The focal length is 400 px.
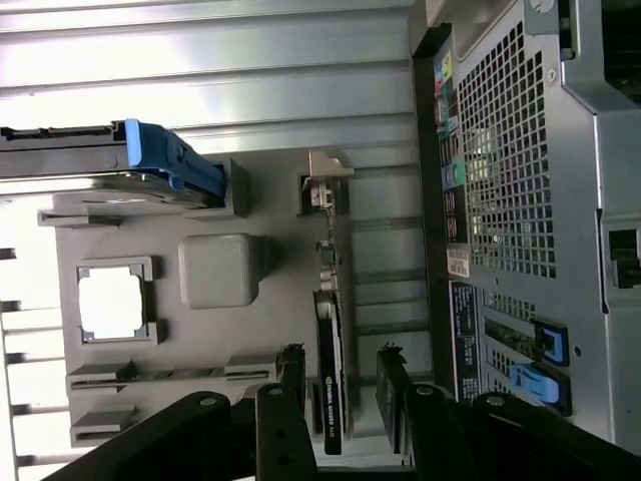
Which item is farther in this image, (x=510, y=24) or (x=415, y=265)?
(x=415, y=265)

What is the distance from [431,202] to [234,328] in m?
0.170

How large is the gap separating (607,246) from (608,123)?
41 millimetres

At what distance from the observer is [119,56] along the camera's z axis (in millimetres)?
294

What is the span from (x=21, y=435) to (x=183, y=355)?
145 mm

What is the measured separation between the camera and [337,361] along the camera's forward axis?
0.718 ft

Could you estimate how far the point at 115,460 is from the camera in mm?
76

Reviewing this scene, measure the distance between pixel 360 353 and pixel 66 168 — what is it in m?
0.229

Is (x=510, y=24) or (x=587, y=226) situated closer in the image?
(x=587, y=226)

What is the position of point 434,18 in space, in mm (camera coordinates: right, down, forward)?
(68, -134, 231)

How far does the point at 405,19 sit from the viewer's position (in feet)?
0.959

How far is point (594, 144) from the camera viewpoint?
13.1 cm

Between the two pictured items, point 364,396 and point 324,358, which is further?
point 364,396

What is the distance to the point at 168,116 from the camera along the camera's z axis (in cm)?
29.5

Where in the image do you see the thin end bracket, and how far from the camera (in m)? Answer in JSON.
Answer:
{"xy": [326, 165], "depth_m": 0.172}

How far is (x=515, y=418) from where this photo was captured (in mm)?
94

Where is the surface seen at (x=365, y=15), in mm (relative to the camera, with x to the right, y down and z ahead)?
(34, -172, 293)

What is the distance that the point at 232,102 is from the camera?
0.295m
